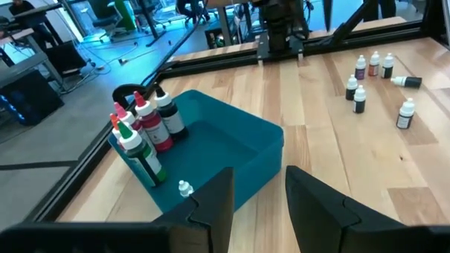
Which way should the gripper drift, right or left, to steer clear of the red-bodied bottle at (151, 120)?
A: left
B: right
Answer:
B
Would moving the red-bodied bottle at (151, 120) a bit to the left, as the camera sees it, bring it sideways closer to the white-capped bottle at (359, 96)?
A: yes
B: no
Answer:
B
